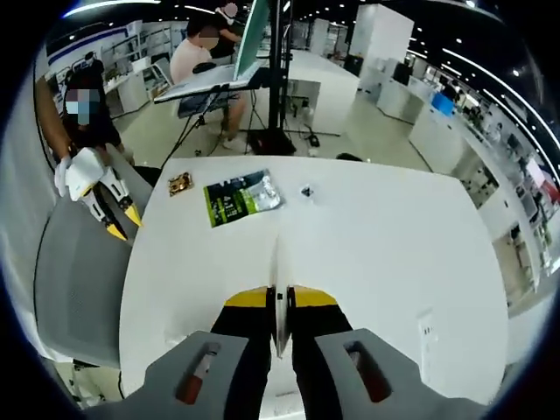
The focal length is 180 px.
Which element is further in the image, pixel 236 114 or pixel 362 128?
pixel 362 128

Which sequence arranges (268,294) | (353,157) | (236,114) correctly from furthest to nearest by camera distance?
(236,114) → (353,157) → (268,294)

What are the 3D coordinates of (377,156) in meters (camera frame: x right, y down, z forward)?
(1.081, -0.564, 1.832)

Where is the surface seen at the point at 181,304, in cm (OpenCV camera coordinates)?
(-16.4, 16.2, 24.0)

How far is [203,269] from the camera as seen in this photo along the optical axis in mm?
283

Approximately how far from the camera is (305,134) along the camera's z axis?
6.279ft

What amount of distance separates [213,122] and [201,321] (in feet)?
7.084

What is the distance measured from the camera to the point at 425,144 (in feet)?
6.227

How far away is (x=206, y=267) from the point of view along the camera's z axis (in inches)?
11.31

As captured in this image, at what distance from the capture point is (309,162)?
475 mm

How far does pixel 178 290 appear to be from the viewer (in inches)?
10.01

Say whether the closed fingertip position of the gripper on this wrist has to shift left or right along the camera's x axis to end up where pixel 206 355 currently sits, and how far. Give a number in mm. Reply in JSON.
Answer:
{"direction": "left", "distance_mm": 39}

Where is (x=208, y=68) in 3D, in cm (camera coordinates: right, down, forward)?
(-27.7, -52.5, 52.1)

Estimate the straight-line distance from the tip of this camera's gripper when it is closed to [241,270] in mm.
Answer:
189

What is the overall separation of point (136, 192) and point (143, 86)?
379.5cm

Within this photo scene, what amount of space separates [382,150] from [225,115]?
1.877m

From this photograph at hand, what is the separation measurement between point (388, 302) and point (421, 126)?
2.785 m

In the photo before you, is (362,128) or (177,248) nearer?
(177,248)

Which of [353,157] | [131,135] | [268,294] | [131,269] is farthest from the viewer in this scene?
[131,135]

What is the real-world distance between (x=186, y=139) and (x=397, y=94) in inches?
132.86

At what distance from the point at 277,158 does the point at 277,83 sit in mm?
274

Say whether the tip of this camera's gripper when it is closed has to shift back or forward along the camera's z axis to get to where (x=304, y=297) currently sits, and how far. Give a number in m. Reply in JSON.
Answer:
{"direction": "back", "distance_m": 0.039}

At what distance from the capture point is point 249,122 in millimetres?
1709

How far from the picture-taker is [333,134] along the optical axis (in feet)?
6.378

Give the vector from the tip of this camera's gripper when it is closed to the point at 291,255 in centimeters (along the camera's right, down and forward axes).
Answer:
(0.7, 3.0, 18.9)

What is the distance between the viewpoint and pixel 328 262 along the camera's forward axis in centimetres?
31.3
